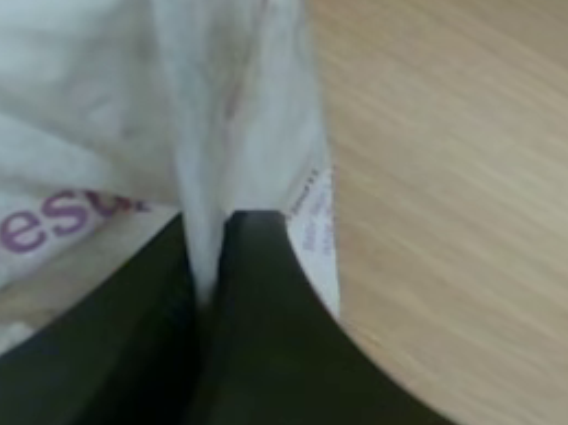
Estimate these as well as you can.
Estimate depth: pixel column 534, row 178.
0.170 m
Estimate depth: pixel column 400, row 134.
0.170 m
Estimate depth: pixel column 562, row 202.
0.169 m
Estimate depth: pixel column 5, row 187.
0.158 m
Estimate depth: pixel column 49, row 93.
0.163 m
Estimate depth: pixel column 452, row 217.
0.165 m
